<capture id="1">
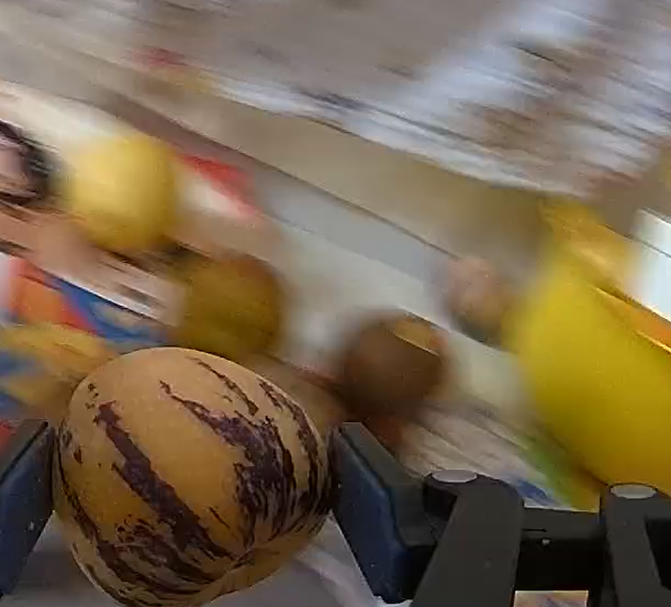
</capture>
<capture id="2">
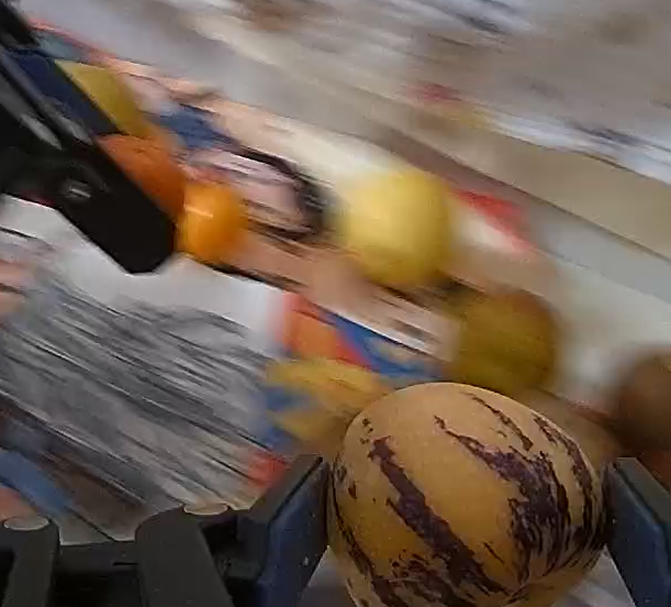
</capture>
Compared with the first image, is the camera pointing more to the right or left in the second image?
left

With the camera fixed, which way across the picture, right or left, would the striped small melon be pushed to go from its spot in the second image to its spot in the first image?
left

